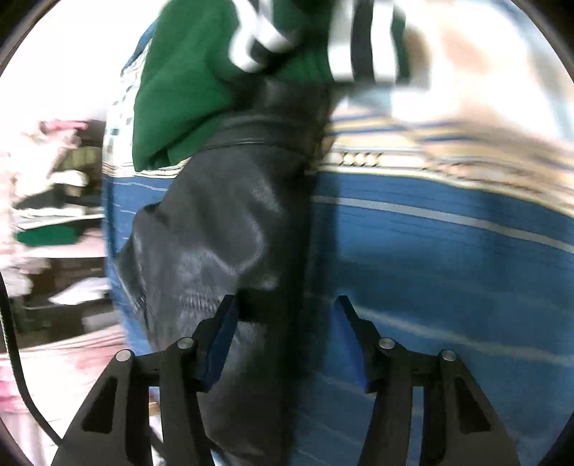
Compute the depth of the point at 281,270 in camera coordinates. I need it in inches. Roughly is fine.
4 in
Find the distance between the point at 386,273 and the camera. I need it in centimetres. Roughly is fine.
11 cm
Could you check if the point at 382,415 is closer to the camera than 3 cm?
no
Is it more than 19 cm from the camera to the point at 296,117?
no
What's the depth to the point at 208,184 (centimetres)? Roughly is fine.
13 cm
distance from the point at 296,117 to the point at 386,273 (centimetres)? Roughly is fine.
10 cm
